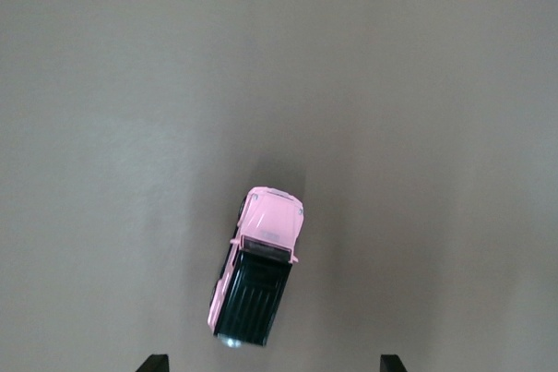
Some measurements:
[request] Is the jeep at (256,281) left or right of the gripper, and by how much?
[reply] left: 21 mm
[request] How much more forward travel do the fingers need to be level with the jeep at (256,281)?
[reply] 111 mm
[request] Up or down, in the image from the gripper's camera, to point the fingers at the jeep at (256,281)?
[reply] up
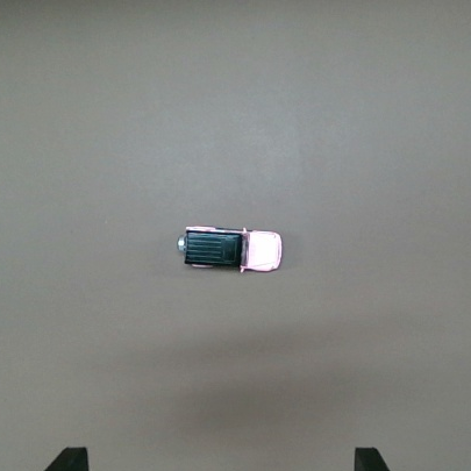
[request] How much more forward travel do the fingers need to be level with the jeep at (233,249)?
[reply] 411 mm
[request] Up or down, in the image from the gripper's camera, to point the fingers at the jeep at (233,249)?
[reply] up
